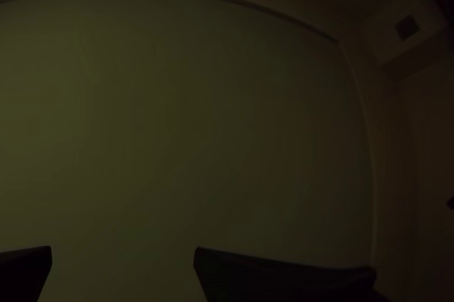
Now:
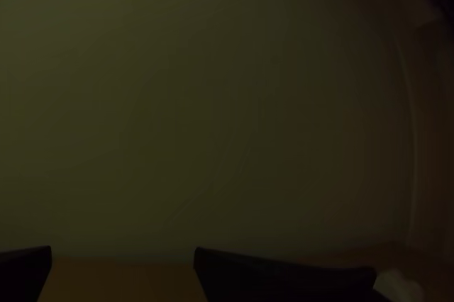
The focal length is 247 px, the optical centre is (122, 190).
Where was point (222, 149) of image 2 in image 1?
[175, 246]
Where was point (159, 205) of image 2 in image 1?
[119, 297]
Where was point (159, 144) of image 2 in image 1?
[118, 247]
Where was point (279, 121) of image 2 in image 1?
[231, 212]
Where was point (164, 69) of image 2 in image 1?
[122, 174]
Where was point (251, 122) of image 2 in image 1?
[203, 219]
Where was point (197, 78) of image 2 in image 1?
[153, 181]
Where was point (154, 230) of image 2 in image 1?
out of view
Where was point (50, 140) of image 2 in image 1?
[19, 240]
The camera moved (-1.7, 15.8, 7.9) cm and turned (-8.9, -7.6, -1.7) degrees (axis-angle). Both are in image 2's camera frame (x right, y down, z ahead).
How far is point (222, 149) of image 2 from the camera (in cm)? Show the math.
Match in image 1: (175, 246)
Lens distortion: too large to triangulate
Estimated depth ≈ 55.5 cm
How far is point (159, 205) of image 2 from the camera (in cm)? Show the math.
Match in image 1: (119, 297)
Lens distortion: too large to triangulate
Estimated depth ≈ 58.3 cm
